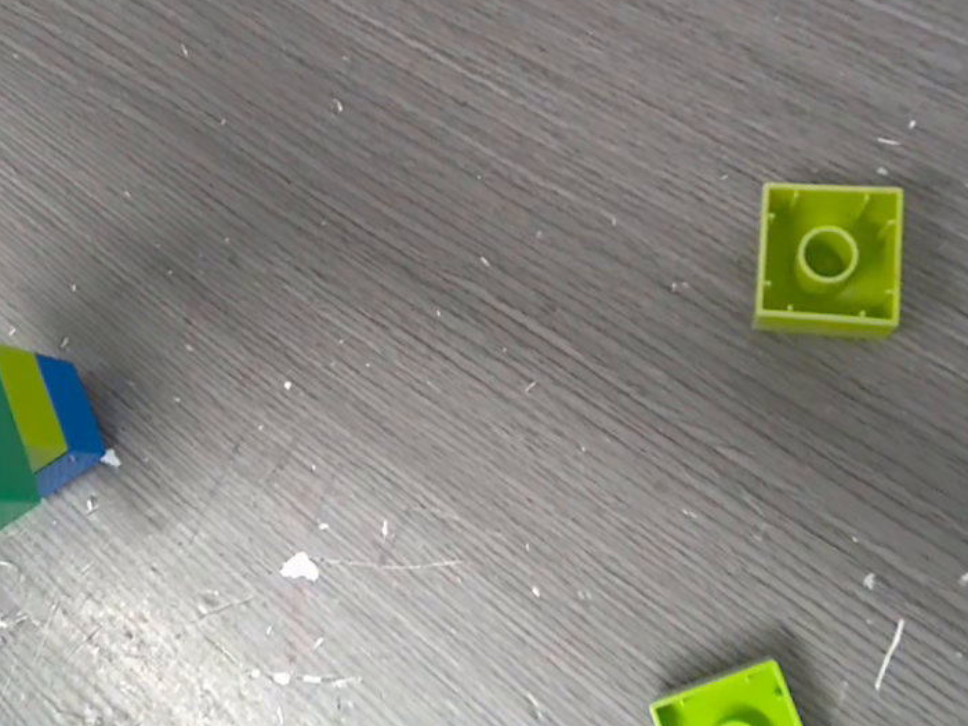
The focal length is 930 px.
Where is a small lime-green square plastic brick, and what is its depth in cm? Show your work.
Position in the image: (830, 229)
Opposite edges: (825, 332), (833, 186)
Span in pixels = sqrt((833 - 825)^2 + (332 - 186)^2) = 146 px
True span ≈ 3.5 cm
Depth = focal length * true span / span in pixels = 930 * 3.5 / 146 = 22.3 cm
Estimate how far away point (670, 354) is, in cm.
25.2
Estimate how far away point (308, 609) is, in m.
0.265
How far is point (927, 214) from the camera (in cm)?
24.1
